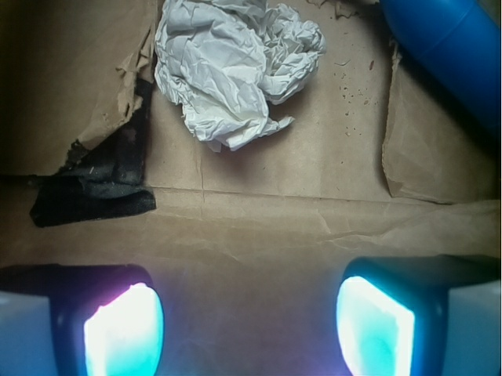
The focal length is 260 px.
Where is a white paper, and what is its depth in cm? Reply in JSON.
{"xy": [232, 68], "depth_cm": 7.9}
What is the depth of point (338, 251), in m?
0.108
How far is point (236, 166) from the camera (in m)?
0.109
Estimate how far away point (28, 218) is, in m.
0.105
